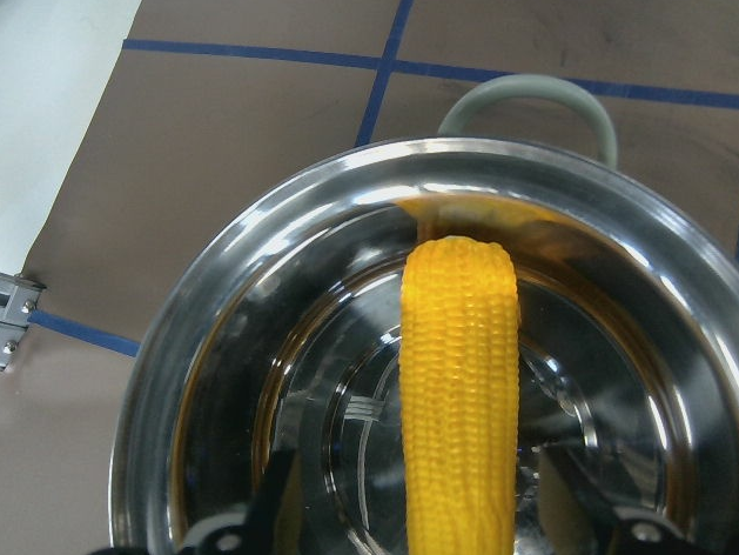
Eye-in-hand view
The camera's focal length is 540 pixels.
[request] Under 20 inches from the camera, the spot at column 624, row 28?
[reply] yes
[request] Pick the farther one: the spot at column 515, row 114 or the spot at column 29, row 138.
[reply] Of the spot at column 515, row 114 and the spot at column 29, row 138, the one farther from the camera is the spot at column 29, row 138.
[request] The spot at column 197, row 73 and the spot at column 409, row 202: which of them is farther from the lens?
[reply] In this photo, of the spot at column 197, row 73 and the spot at column 409, row 202, the more distant one is the spot at column 197, row 73.
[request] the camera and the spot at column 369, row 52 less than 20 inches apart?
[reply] yes
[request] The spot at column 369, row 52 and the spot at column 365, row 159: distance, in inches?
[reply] From the spot at column 369, row 52 to the spot at column 365, row 159 it is 8.4 inches.
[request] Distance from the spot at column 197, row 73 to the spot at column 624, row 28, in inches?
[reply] The segment joining the spot at column 624, row 28 and the spot at column 197, row 73 has a length of 12.3 inches.
